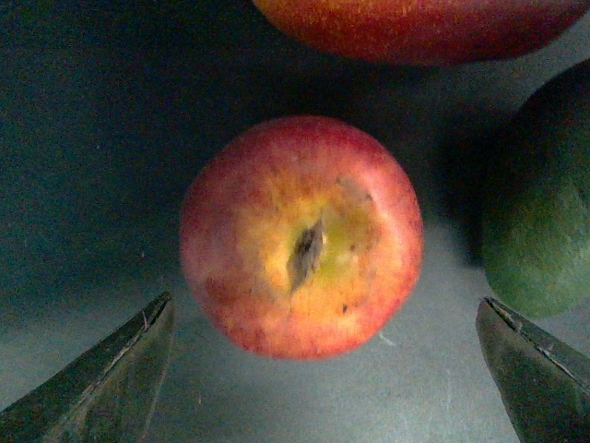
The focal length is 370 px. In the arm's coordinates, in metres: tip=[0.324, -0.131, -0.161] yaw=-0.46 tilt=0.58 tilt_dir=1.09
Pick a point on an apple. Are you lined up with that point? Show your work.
Apple: pixel (301, 234)
Going straight down, the gripper lands at: (324, 308)
Offset right in the picture: about -0.007 m
Offset up in the picture: about 0.019 m
Picture right, in the arm's axes = (cos(yaw), sin(yaw)) = (cos(-0.46), sin(-0.46)) = (0.896, -0.444)
Picture up, in the arm's axes = (-sin(yaw), cos(yaw)) = (0.444, 0.896)
Move = offset right * picture right + offset up * picture up = -0.007 * (0.896, -0.444) + 0.019 * (0.444, 0.896) = (0.002, 0.020) m
Goal = tip + move = (0.324, -0.131) + (0.002, 0.020) = (0.326, -0.111) m
Distance to move = sqrt(0.002^2 + 0.020^2) = 0.02010 m
Lined up (within 0.02 m)? 0.02010 >= 0.02, so no
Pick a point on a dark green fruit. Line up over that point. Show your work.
Dark green fruit: pixel (545, 204)
Going straight down, the gripper lands at: (324, 308)
Offset right in the picture: about 0.062 m
Offset up in the picture: about 0.030 m
Picture right, in the arm's axes = (cos(yaw), sin(yaw)) = (cos(-0.46), sin(-0.46)) = (0.896, -0.444)
Picture up, in the arm's axes = (-sin(yaw), cos(yaw)) = (0.444, 0.896)
Move = offset right * picture right + offset up * picture up = 0.062 * (0.896, -0.444) + 0.030 * (0.444, 0.896) = (0.069, -0.001) m
Goal = tip + move = (0.324, -0.131) + (0.069, -0.001) = (0.393, -0.132) m
Distance to move = sqrt(0.069^2 + (-0.001)^2) = 0.069 m
Lined up before the move (within 0.02 m)? 0.069 >= 0.02, so no
